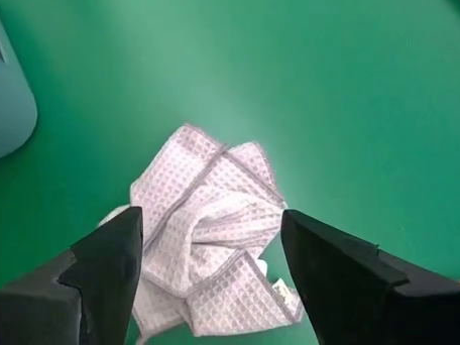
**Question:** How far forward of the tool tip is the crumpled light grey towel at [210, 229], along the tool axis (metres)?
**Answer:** 0.156

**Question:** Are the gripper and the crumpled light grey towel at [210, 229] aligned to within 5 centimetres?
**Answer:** no

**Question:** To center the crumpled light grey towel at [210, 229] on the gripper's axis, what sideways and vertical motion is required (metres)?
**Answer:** 0.013 to the right and 0.099 down

